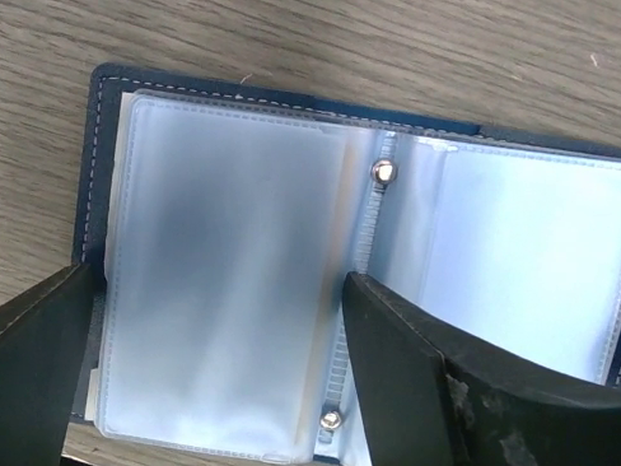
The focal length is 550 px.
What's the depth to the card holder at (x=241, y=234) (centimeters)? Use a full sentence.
Along the camera's viewing axis, the card holder at (x=241, y=234) is 13.9 cm out.

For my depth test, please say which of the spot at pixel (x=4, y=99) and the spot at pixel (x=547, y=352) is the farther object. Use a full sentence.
Of the spot at pixel (x=4, y=99) and the spot at pixel (x=547, y=352), the more distant from the viewpoint is the spot at pixel (x=547, y=352).

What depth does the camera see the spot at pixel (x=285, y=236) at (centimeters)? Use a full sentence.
The z-distance from the camera to the spot at pixel (x=285, y=236) is 14.1 cm.

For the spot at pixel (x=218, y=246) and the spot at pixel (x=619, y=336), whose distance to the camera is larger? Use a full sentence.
Between the spot at pixel (x=218, y=246) and the spot at pixel (x=619, y=336), the more distant from the lens is the spot at pixel (x=619, y=336).

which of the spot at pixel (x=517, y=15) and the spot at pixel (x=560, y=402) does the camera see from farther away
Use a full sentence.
Of the spot at pixel (x=517, y=15) and the spot at pixel (x=560, y=402), the more distant from the viewpoint is the spot at pixel (x=517, y=15).

